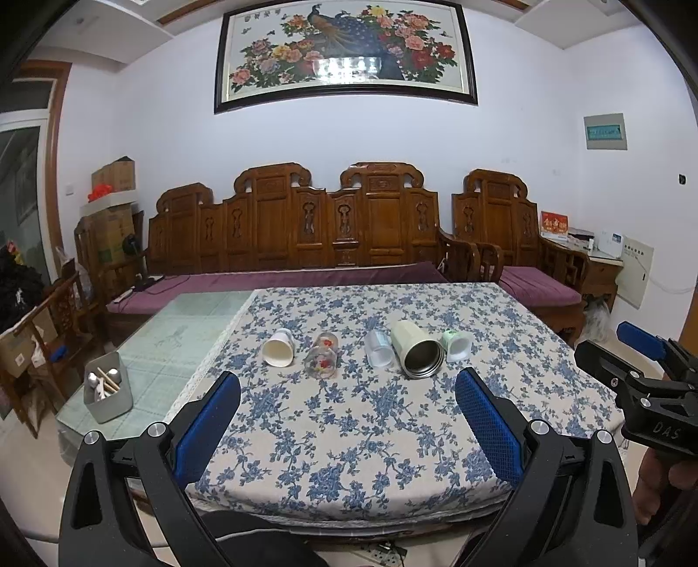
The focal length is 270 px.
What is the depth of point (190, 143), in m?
1.46
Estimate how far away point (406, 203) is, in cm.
157.9
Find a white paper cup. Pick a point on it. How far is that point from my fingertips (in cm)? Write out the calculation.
Where the fingertips would meet: at (347, 366), depth ≈ 13.1 cm
White paper cup: at (279, 349), depth ≈ 57.2 cm
Forward = object depth - fingertip depth = 57.2 - 13.1 = 44.1 cm
Right of the fingertips ≈ -15.1 cm
Down from the fingertips ≈ 8.2 cm
Total distance = √(forward² + right² + down²) = √(44.1² + (-15.1)² + 8.2²) = 47.3 cm
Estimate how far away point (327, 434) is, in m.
0.41
